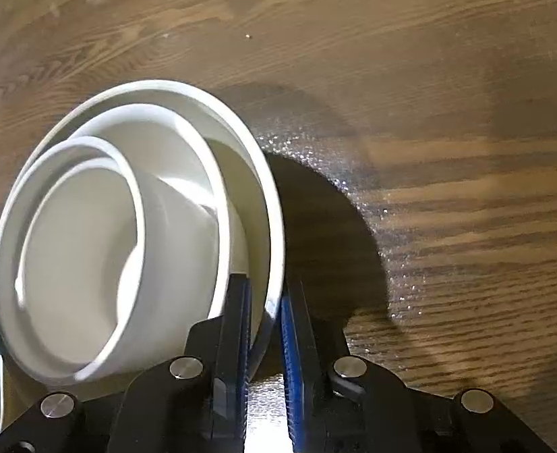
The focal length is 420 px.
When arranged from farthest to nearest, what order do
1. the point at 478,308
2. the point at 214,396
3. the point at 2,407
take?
the point at 2,407 > the point at 478,308 > the point at 214,396

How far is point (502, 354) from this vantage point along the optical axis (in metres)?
0.138

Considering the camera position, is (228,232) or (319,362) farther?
(228,232)

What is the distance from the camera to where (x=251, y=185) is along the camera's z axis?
0.137m

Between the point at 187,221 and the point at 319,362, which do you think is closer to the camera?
the point at 319,362

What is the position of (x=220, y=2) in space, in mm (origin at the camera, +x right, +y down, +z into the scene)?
(-35, -139, 230)

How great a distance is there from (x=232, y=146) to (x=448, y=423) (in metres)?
0.109

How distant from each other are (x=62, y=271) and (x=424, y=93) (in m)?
0.176

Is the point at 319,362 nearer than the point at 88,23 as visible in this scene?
Yes

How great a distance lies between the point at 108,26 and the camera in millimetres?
266

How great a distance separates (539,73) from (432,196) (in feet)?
0.263

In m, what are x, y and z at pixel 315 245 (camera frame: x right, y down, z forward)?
(0.016, 0.008, 0.174)

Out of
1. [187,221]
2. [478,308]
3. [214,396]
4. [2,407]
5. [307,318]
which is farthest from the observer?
[2,407]

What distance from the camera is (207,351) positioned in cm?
9.0

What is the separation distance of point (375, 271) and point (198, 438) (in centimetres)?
10.9

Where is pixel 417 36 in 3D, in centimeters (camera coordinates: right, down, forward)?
(6.9, -9.1, 17.9)

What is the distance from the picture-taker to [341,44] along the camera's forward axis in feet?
0.633

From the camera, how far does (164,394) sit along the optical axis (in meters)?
0.073

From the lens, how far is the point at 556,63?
0.497 ft

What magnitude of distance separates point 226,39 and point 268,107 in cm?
5.8

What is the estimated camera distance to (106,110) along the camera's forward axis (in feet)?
0.516

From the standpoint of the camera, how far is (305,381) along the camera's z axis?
0.079 metres

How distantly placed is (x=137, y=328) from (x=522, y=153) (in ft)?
0.520
